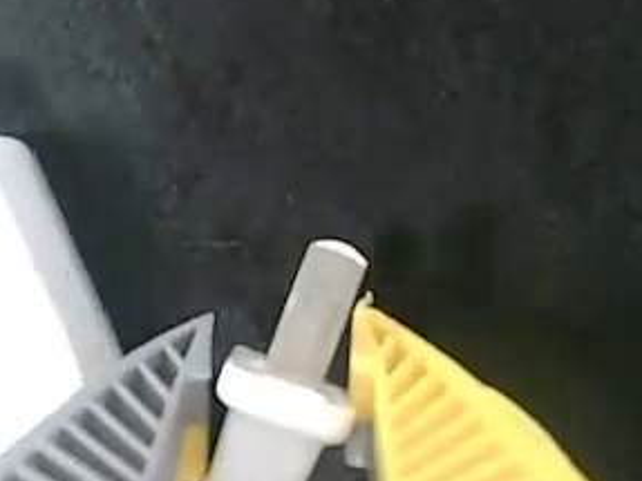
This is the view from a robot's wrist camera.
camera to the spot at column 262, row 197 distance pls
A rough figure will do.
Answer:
Somewhere near 0.14 m.
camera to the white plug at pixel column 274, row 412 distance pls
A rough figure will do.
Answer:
Somewhere near 0.12 m.
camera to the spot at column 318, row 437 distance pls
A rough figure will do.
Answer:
Somewhere near 0.12 m.
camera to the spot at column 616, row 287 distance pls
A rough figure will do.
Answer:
Somewhere near 0.13 m.
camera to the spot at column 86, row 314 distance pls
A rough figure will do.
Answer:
Somewhere near 0.13 m.
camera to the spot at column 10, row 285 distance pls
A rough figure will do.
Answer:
Somewhere near 0.13 m.
